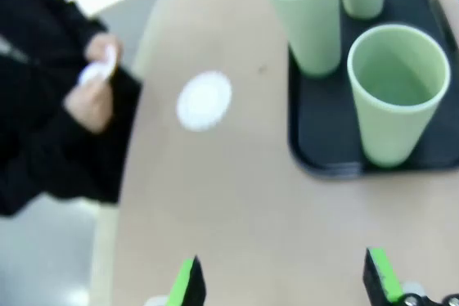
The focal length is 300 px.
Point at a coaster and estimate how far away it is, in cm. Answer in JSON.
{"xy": [203, 101], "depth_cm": 47.1}
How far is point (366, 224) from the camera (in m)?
0.339
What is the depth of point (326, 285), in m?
0.329
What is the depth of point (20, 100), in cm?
43.0
